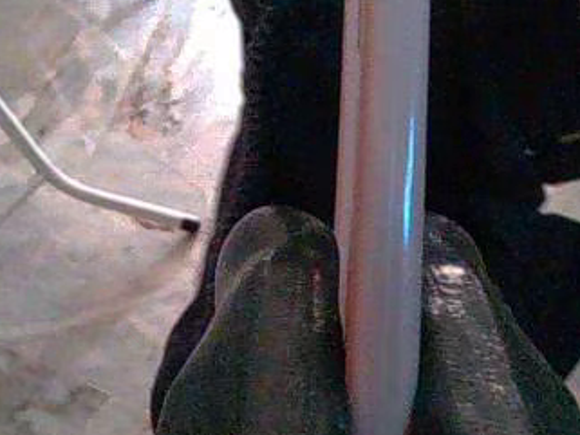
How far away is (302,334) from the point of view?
6.6 cm

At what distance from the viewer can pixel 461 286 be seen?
0.072 m

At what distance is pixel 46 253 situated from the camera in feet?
3.688

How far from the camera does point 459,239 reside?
0.080m

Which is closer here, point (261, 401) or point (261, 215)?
point (261, 401)

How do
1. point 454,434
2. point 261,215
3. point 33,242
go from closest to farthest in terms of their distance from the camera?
point 454,434 → point 261,215 → point 33,242

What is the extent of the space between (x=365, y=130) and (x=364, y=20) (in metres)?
0.011

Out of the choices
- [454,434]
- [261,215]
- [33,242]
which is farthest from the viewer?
[33,242]

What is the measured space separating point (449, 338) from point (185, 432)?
24 millimetres

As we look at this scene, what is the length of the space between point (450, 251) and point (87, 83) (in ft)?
4.740

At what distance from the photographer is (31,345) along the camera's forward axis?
1.007 m

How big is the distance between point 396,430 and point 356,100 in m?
0.029

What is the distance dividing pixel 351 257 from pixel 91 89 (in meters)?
1.437

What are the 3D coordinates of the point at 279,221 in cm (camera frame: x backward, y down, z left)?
(-8.5, 0.0, 0.1)

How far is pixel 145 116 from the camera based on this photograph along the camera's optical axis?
53.28 inches

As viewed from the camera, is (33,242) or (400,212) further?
(33,242)

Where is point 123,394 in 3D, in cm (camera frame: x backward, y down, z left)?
(-94.4, 22.5, 21.2)

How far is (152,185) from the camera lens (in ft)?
3.999

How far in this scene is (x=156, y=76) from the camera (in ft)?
4.737

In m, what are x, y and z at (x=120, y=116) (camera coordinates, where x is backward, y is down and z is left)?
(-1.357, -0.189, 0.314)

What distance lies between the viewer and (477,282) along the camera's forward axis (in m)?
0.073

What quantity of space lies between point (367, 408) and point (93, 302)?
103.8cm
